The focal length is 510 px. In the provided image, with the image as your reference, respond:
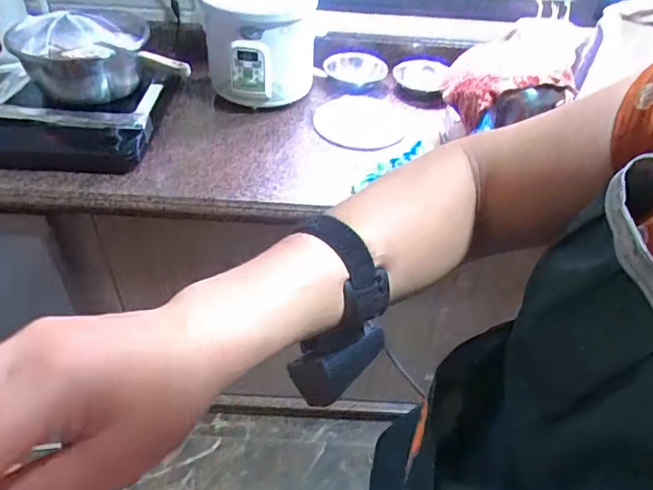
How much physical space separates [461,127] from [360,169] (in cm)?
27.7

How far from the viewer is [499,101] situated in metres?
1.01

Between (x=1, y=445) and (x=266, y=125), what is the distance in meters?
1.05

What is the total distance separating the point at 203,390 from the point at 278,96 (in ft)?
3.60

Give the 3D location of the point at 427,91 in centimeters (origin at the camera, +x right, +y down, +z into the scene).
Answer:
(26.9, -40.9, 135.5)

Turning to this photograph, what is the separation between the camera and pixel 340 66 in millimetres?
1387

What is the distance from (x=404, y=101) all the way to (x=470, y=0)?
58.2 centimetres

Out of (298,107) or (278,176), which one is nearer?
(278,176)

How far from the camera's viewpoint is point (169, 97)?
1.21m

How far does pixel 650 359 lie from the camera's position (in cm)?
21.0

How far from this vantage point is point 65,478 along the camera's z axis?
195mm

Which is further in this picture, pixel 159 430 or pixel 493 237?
pixel 493 237

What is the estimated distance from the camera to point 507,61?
1.40 m

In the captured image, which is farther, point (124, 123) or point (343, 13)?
point (343, 13)

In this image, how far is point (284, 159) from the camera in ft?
3.47

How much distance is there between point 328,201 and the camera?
1.02 m

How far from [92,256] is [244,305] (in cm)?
102.3

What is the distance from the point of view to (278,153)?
1.07m

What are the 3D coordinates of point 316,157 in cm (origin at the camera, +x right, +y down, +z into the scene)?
(-2.2, -18.2, 105.7)

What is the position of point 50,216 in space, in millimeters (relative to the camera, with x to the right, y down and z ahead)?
(-530, -56, 981)

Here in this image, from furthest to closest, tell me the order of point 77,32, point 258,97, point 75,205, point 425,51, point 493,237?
point 425,51
point 258,97
point 77,32
point 75,205
point 493,237

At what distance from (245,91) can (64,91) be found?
0.37 m

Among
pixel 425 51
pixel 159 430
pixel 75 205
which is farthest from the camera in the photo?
pixel 425 51
